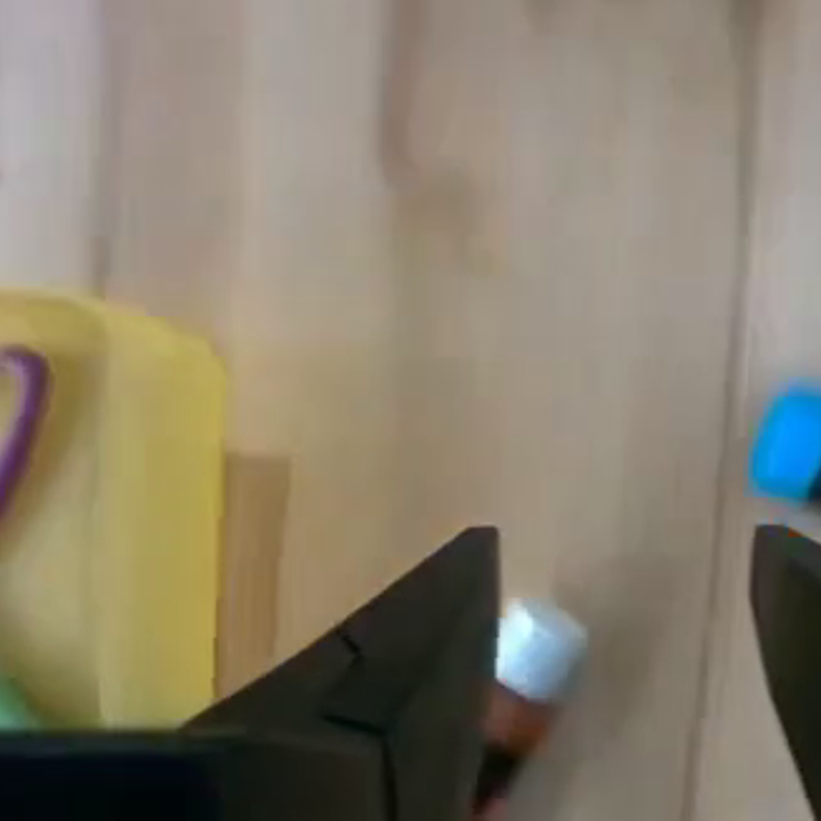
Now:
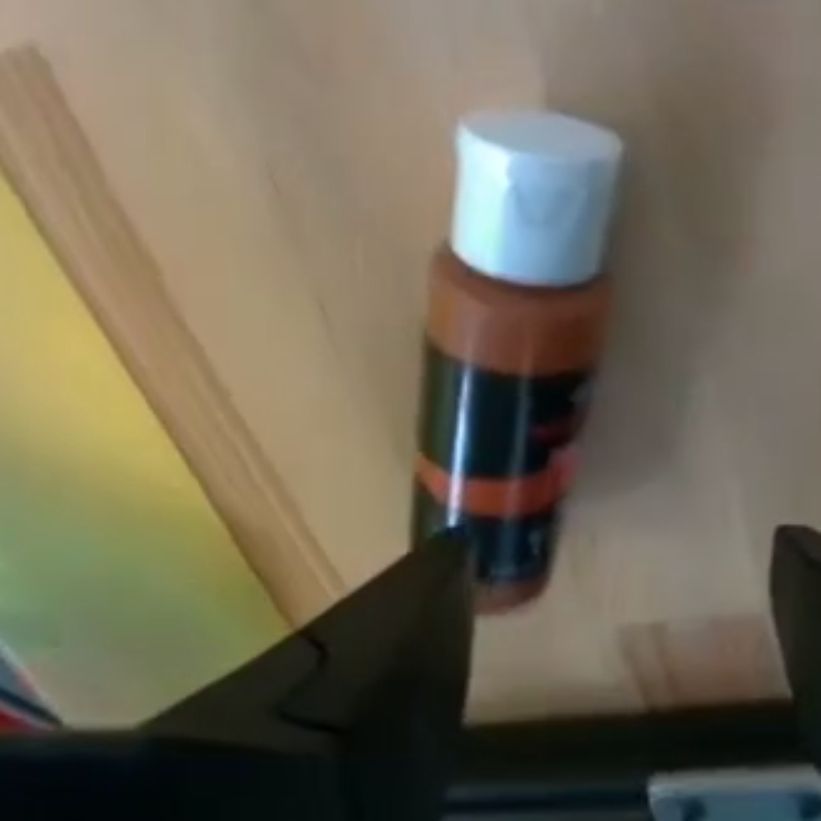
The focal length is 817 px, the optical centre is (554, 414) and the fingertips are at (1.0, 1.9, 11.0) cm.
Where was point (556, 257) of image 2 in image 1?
[536, 684]
